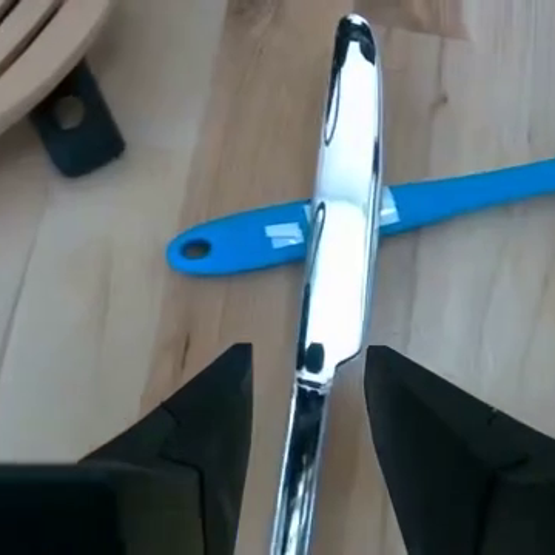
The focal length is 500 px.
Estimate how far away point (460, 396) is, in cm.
7.5
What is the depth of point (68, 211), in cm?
15.9
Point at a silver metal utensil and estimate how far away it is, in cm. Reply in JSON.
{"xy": [344, 236], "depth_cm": 14.2}
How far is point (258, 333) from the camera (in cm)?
15.4
